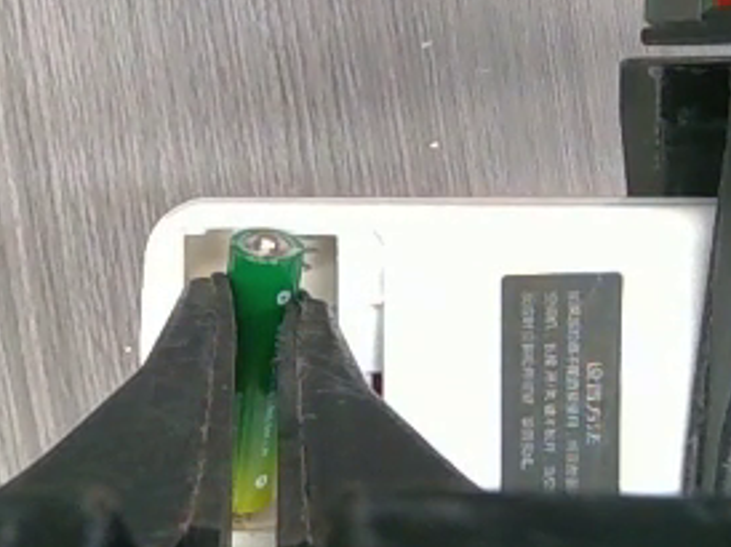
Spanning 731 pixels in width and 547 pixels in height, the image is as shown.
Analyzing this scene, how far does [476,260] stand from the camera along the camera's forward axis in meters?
0.15

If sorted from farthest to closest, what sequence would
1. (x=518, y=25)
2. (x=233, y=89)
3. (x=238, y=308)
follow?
(x=518, y=25)
(x=233, y=89)
(x=238, y=308)

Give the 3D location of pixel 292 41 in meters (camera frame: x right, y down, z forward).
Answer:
(-0.024, -0.077, 0.340)

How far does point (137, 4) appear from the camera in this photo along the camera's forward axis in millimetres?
320

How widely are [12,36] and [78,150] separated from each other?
40mm

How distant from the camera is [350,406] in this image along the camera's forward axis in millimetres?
98

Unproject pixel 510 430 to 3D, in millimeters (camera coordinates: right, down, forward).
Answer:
(20, 22, 152)

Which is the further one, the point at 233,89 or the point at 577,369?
the point at 233,89

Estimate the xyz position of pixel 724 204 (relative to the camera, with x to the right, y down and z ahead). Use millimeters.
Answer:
(47, -9, 142)

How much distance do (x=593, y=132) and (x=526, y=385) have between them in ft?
0.82

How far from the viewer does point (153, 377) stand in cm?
10.4

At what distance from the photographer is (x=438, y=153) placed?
1.190 feet

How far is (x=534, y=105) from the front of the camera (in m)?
0.38

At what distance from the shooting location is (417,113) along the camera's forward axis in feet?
1.18

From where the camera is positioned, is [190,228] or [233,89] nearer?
[190,228]

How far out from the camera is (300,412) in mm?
96

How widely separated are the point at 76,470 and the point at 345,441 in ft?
0.07

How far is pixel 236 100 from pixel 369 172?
2.05 inches

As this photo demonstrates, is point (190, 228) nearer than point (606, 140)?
Yes

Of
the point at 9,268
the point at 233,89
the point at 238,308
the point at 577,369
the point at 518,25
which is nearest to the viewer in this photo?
the point at 238,308

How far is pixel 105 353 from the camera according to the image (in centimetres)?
32.5

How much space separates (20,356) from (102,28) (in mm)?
105

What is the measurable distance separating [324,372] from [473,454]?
0.05 meters
